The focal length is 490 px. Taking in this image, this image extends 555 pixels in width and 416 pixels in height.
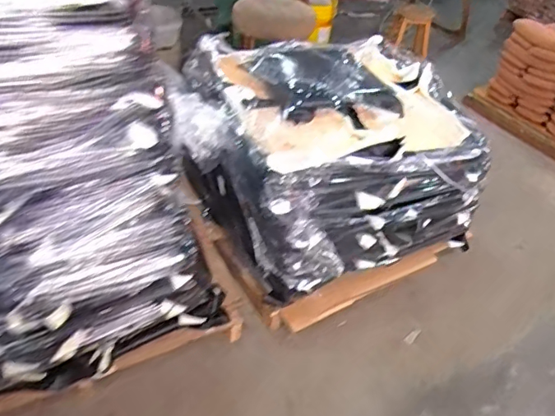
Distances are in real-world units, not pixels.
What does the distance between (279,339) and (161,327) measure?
41.8 cm

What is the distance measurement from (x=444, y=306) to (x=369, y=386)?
46.4 centimetres

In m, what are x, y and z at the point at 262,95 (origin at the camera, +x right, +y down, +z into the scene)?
(-0.052, -0.403, 1.763)

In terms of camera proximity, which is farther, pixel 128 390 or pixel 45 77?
pixel 128 390

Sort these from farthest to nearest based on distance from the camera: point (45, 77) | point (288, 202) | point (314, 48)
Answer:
point (314, 48)
point (288, 202)
point (45, 77)

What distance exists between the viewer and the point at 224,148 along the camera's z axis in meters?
1.66

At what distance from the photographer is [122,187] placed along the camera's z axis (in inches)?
46.86

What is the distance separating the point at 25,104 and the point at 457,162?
4.194ft

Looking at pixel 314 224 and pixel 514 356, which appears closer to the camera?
pixel 314 224

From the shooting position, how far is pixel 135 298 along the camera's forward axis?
1.34 metres

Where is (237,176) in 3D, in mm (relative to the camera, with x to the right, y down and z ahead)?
(-136, -108, 1678)

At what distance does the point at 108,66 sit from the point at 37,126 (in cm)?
18.3

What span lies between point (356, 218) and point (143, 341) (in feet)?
2.56

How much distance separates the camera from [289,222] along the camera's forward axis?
4.929 ft

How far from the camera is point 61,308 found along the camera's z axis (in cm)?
125.9

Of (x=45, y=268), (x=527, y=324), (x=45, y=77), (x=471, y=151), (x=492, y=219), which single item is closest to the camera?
(x=45, y=77)

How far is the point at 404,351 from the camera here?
5.800ft

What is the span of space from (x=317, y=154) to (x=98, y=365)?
0.90m

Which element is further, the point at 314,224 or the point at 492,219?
the point at 492,219

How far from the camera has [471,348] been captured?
5.749 feet

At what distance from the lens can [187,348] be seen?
1.64 m

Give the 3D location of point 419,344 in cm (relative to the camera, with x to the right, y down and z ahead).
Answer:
(52.8, 50.7, 178.1)

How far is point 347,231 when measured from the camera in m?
1.65
